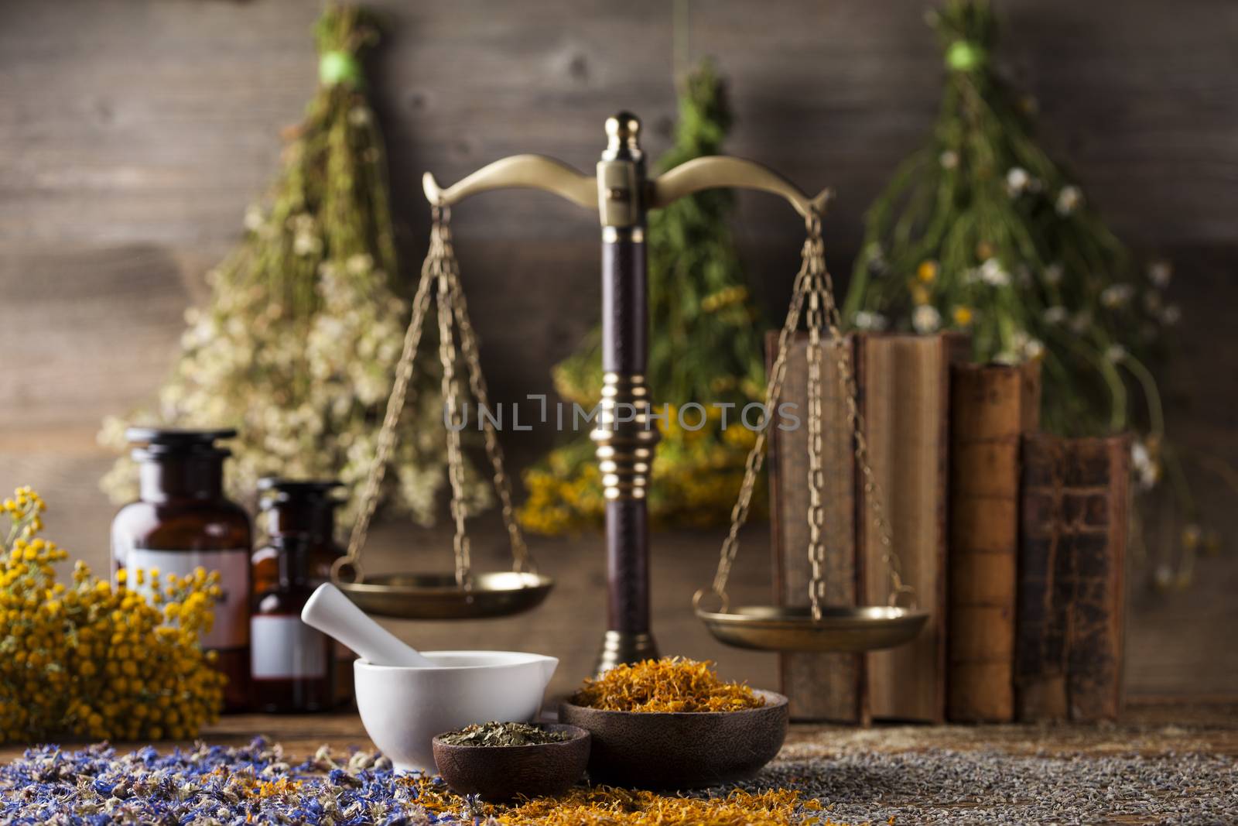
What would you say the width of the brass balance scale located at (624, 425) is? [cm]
32.6 cm.
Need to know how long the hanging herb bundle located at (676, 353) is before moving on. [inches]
12.9 in.
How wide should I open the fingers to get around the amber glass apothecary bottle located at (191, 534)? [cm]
9.4 cm.
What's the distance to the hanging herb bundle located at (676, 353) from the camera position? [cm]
139.5 cm.
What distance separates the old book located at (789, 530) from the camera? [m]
1.218 m.
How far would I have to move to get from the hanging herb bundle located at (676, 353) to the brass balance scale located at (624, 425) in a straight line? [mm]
247 mm.
